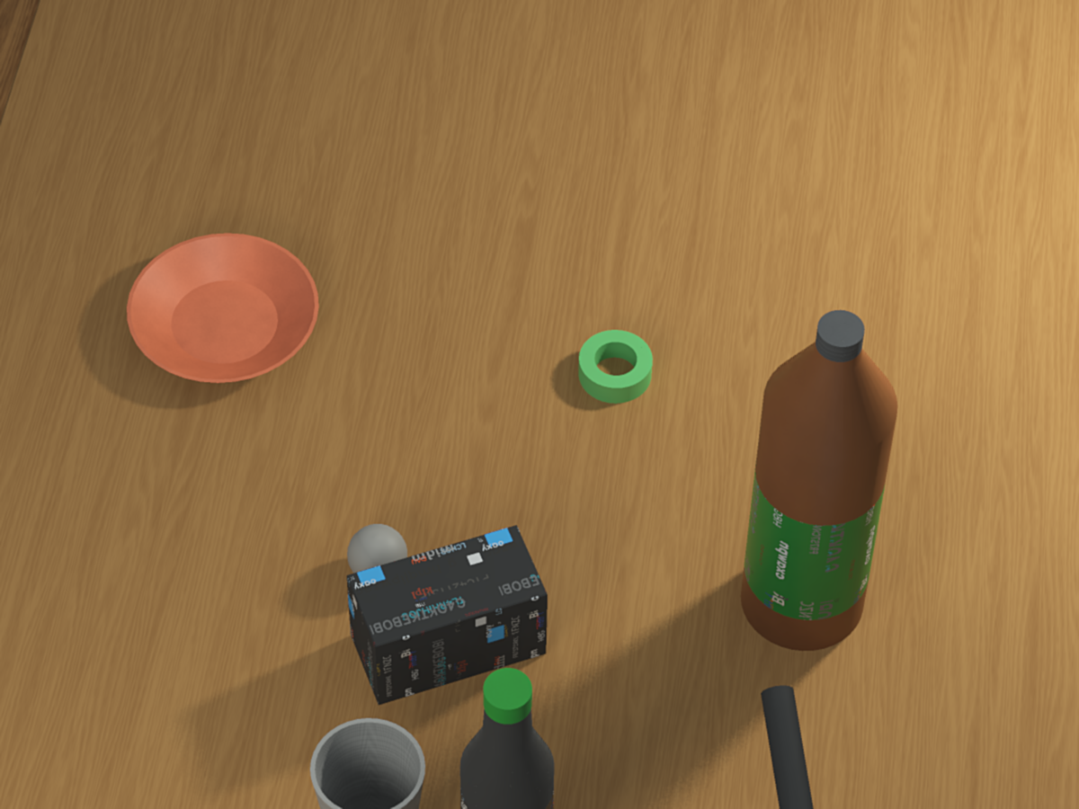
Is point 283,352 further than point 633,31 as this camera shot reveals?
No

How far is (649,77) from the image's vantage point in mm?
2530

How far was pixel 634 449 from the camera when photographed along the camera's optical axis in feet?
7.57

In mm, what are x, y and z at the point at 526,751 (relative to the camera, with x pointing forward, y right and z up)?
(1947, -8, -216)

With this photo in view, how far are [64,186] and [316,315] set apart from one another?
25.2 centimetres

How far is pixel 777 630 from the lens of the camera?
219.1cm

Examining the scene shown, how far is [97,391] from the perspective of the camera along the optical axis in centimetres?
233.2

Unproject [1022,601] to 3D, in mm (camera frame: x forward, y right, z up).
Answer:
(2229, 345, -141)

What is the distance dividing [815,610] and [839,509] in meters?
0.12

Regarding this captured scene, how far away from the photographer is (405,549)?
2215 mm

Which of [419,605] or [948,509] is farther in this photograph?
[948,509]

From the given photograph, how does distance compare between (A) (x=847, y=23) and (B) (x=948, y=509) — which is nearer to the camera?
(B) (x=948, y=509)

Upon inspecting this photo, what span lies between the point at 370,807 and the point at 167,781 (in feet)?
0.47

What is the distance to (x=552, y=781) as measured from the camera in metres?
1.98

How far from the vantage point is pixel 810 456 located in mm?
2020

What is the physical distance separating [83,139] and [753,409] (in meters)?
0.58

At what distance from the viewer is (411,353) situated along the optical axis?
2.36 metres
